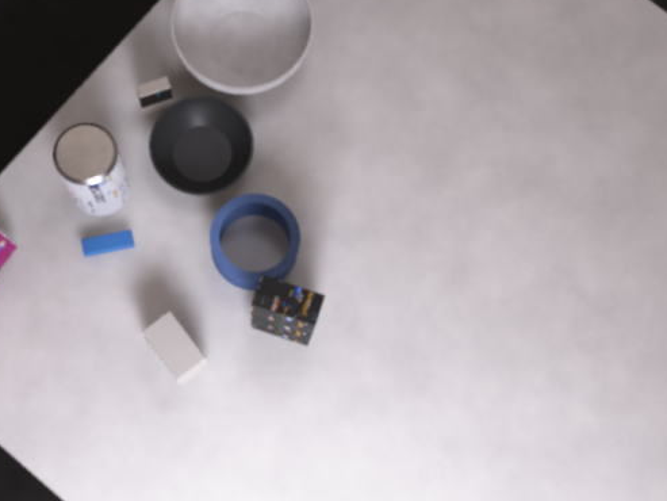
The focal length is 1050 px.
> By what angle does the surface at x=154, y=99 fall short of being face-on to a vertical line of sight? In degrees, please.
89
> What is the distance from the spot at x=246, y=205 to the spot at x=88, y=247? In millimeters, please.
180
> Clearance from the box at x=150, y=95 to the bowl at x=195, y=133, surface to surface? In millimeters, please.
8
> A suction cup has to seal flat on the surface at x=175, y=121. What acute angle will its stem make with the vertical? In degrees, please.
50
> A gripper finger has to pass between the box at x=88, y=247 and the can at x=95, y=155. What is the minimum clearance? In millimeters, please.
23
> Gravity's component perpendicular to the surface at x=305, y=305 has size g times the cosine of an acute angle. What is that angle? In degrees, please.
0
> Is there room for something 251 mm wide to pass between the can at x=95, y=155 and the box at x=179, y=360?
No.
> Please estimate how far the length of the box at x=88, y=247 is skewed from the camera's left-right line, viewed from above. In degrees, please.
13
